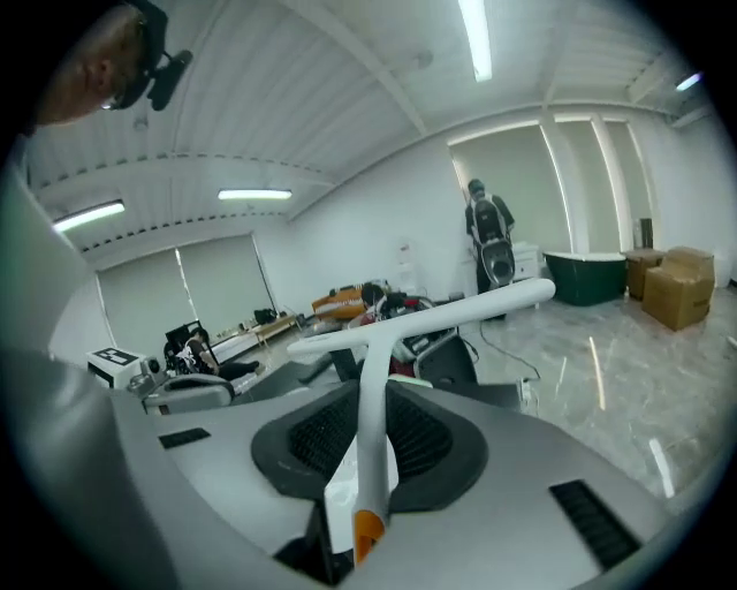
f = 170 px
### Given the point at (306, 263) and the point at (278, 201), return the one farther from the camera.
The point at (306, 263) is the more distant one.

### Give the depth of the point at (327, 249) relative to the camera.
Approximately 382 cm.

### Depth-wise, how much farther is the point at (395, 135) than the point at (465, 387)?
The point at (395, 135) sits 180 cm further back.

